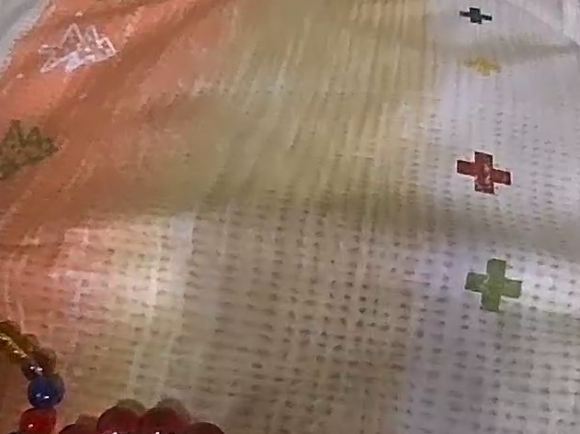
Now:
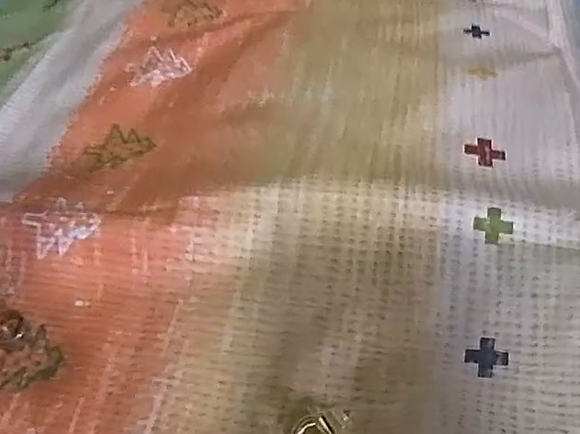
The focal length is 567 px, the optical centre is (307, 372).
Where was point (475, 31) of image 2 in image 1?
[474, 15]
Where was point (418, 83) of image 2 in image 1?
[399, 76]
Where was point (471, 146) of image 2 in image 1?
[466, 163]
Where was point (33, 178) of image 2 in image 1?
out of view
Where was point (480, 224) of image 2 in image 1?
[475, 282]
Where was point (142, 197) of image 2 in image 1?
[24, 225]
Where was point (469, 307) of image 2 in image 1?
[452, 404]
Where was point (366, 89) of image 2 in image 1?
[330, 81]
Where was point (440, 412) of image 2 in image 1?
out of view
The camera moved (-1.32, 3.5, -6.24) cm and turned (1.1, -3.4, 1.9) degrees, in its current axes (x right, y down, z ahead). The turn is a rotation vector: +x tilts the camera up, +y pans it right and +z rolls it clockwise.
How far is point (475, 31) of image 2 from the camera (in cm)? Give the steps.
In image 1: (474, 15)
Lens distortion: too large to triangulate
Estimated depth ≈ 28.8 cm
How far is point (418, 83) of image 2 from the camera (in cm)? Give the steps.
In image 1: (399, 76)
Lens distortion: too large to triangulate
Estimated depth ≈ 26.7 cm
